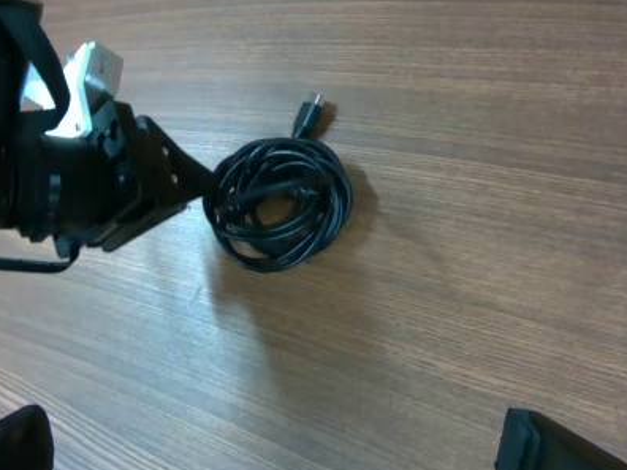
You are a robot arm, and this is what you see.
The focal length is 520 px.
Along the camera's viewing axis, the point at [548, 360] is 0.320m out.
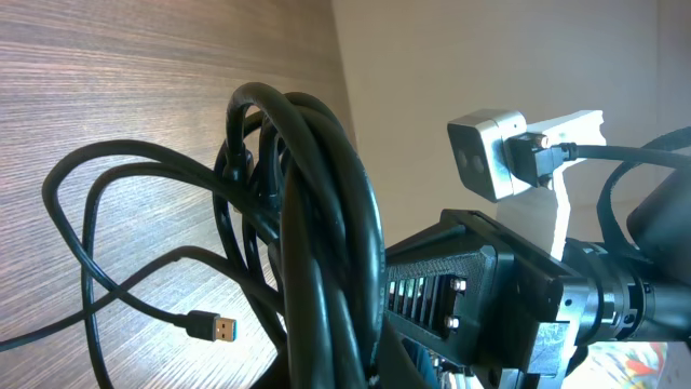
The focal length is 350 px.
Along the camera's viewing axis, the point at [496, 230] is 0.191m out.
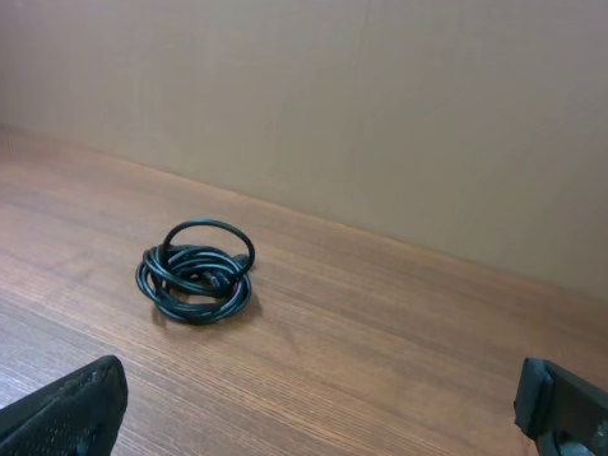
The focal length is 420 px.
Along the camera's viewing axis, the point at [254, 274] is 0.490m out.
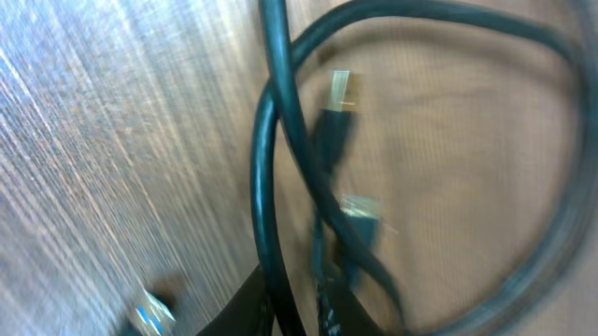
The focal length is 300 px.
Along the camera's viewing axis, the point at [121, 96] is 0.087m out.
